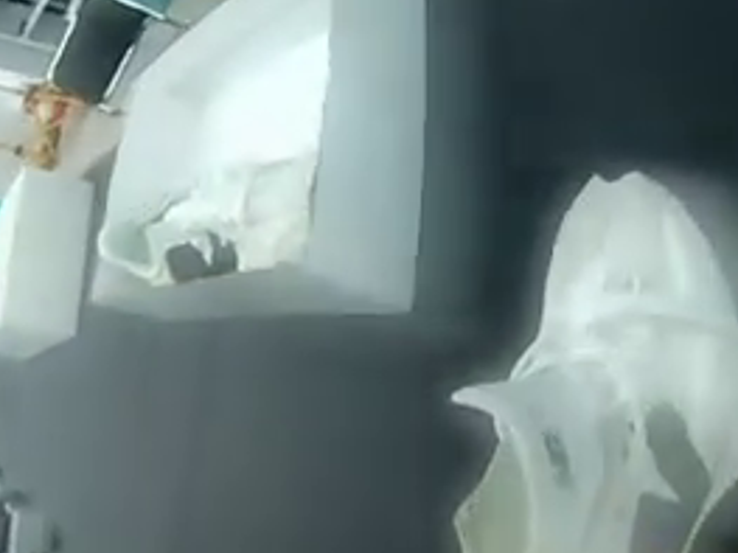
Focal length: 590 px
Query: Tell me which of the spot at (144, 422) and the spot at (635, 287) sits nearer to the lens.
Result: The spot at (635, 287)
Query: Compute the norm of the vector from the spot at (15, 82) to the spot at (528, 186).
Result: 4.815 m
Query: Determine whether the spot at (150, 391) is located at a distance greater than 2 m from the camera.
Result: Nope
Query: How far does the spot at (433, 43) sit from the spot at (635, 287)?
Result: 0.298 m
